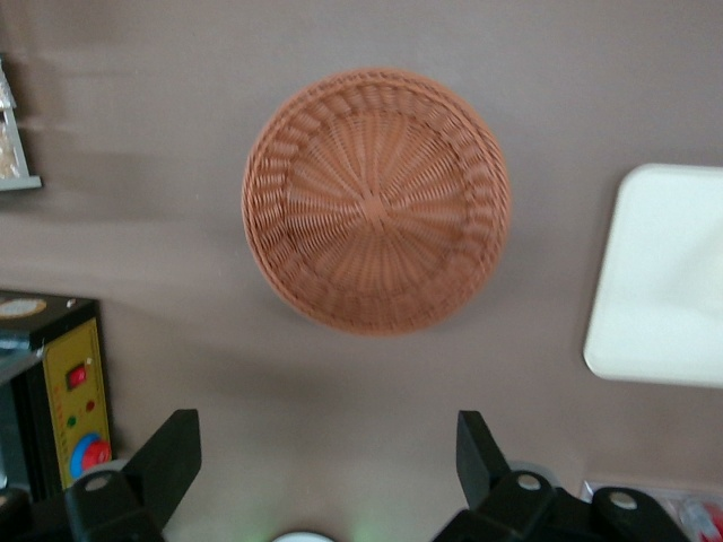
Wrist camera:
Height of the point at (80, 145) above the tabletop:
0.0 inches
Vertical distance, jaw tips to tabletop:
15.3 inches
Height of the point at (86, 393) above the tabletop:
2.1 inches
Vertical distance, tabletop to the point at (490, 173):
1.9 inches
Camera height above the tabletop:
20.9 inches
